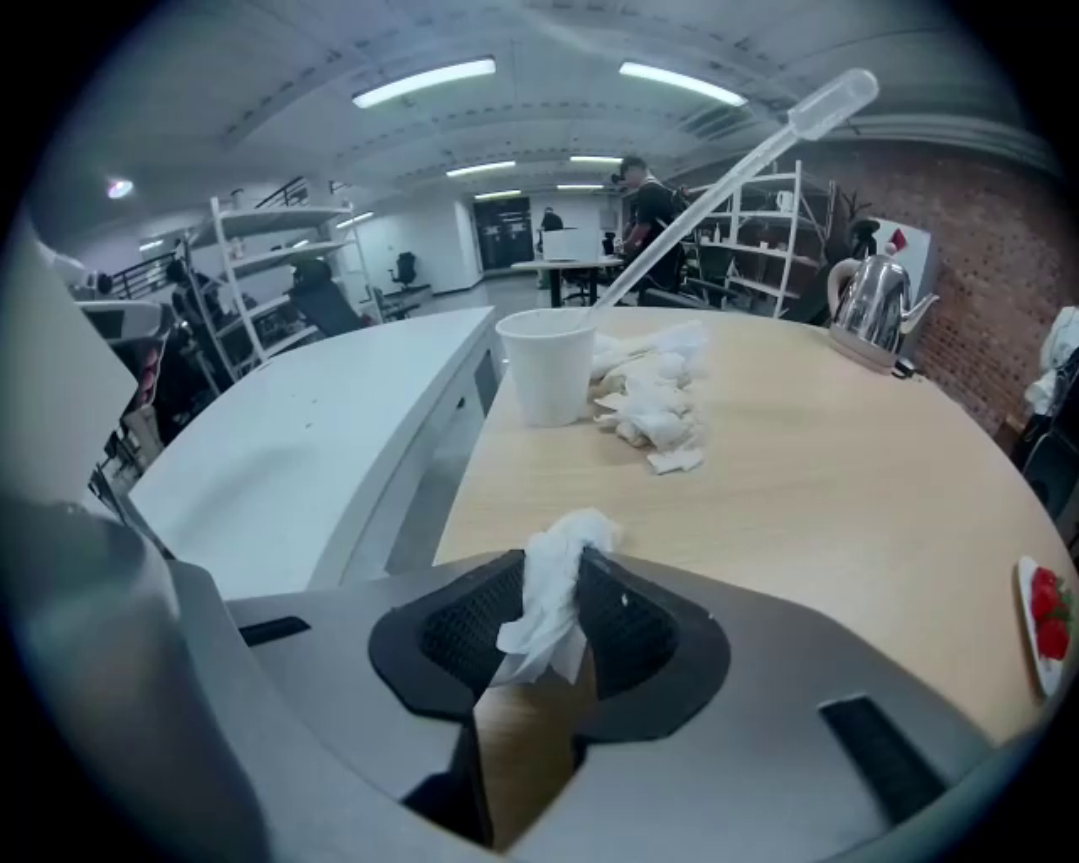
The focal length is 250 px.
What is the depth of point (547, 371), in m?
0.157
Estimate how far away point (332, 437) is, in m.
0.191
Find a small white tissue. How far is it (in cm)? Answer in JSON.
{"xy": [548, 604], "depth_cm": 9.5}
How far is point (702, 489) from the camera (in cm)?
13.2
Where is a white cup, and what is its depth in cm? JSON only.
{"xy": [548, 349], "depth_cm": 14.6}
